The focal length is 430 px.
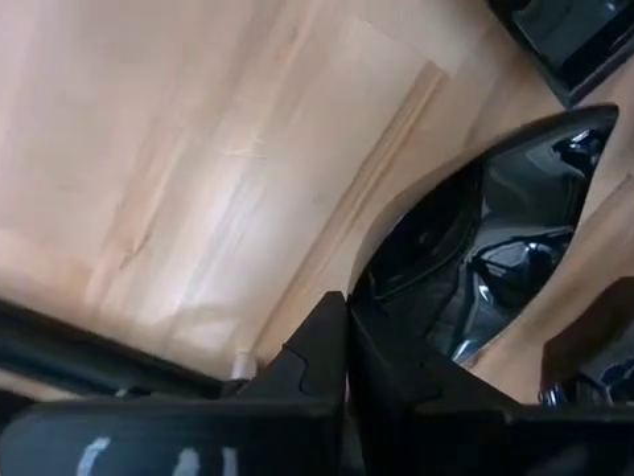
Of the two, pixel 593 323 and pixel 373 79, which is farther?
pixel 593 323

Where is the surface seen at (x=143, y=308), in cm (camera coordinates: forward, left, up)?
(19.0, 7.8, -3.2)

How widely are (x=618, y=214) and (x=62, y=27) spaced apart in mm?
233

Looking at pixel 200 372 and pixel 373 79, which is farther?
pixel 200 372

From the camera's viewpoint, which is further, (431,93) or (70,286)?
(70,286)

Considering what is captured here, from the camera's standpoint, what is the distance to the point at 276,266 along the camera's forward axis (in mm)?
187

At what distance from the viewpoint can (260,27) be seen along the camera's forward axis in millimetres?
146

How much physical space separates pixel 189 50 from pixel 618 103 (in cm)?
16.5

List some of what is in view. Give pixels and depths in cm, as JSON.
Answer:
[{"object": "glossy black plate", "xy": [482, 251], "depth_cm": 10.9}]

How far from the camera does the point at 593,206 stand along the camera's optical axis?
0.189 metres

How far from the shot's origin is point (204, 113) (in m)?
0.156

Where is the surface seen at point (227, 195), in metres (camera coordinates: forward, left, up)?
(0.171, 0.036, 0.017)

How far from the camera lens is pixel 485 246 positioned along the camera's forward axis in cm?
10.8

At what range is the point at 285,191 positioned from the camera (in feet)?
0.565

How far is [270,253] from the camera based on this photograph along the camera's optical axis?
0.184m

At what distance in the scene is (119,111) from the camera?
15.3cm

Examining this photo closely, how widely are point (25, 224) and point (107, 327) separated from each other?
0.056 meters

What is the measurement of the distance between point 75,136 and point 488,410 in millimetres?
165
